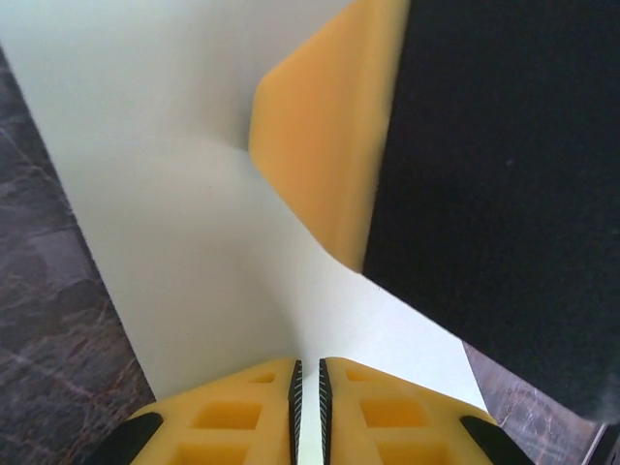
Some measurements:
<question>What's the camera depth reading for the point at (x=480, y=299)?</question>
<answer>4.1cm</answer>
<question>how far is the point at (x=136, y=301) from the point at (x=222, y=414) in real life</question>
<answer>2.6cm</answer>
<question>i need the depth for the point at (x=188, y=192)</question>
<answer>7.3cm</answer>
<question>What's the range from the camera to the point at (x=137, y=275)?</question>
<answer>6.9cm</answer>
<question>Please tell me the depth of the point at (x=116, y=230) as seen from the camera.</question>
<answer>6.6cm</answer>
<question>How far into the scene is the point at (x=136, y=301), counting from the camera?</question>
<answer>7.0cm</answer>
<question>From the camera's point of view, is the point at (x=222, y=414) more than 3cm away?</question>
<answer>Yep</answer>
